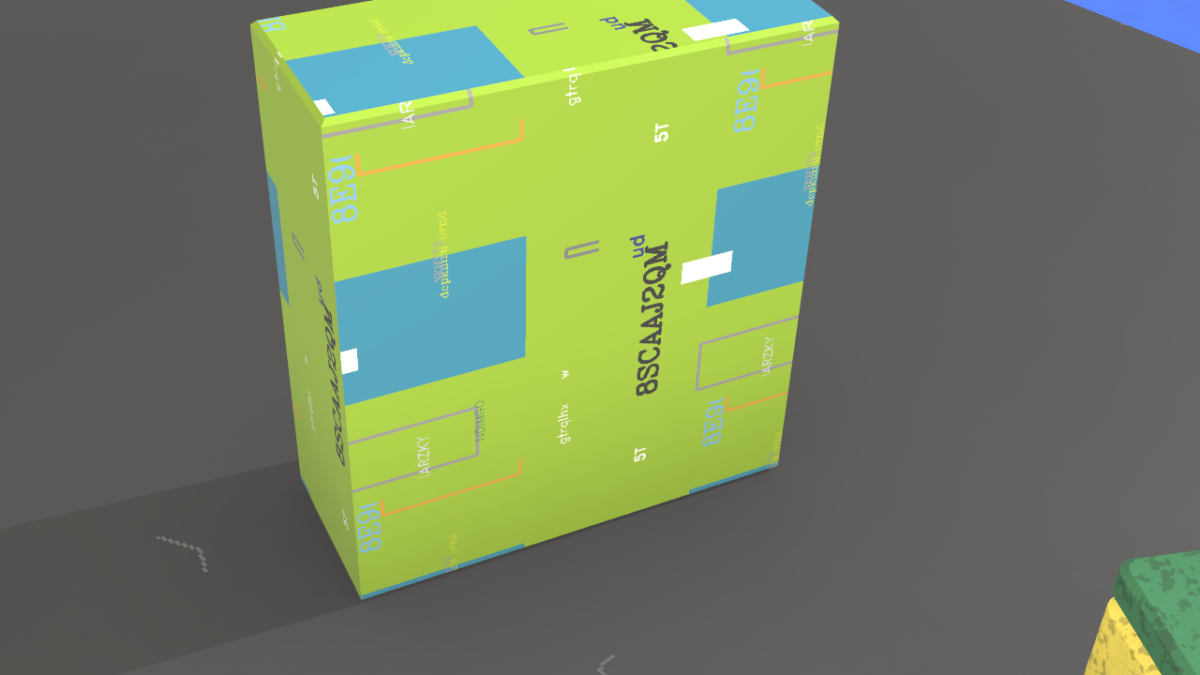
Say which is nearer to the lens: the surface at [276, 328] or the surface at [788, 674]. In the comparison between the surface at [276, 328] and the surface at [788, 674], the closer to the camera is the surface at [788, 674].
Tell me the distance from the camera to the box @ [535, 258]. The scene depth at the box @ [535, 258] is 22 centimeters.
Give me the depth of the surface at [572, 38]. The camera is separated from the surface at [572, 38] by 21 centimeters.
From where the camera stands, is the surface at [690, 451] or the surface at [394, 159] closer? In the depth comparison of the surface at [690, 451] and the surface at [394, 159], the closer one is the surface at [394, 159].
